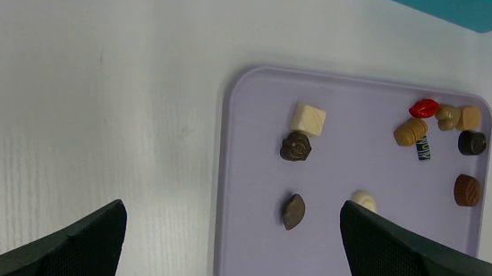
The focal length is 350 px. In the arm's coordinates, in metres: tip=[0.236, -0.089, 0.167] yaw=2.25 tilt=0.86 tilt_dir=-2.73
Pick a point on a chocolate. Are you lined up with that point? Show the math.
Chocolate: at (296, 148)
Where the gripper would land if lowered vertically: (178, 180)
Offset right in the picture ≈ 0.100 m
Offset up in the picture ≈ 0.028 m
Picture right, in the arm's axes = (cos(yaw), sin(yaw)) = (cos(2.25), sin(2.25)) = (-0.628, 0.778)
Picture up, in the arm's axes = (-sin(yaw), cos(yaw)) = (-0.778, -0.628)
Move = offset right · picture right + offset up · picture up = 0.100 · (-0.628, 0.778) + 0.028 · (-0.778, -0.628) = (-0.085, 0.060) m
Target = tip + move = (0.236, -0.089) + (-0.085, 0.060) = (0.151, -0.029) m
Length of the move = √((-0.085)² + 0.060²) = 0.104 m
Lined up (within 0.02 m)? 0.104 ≥ 0.02, so no
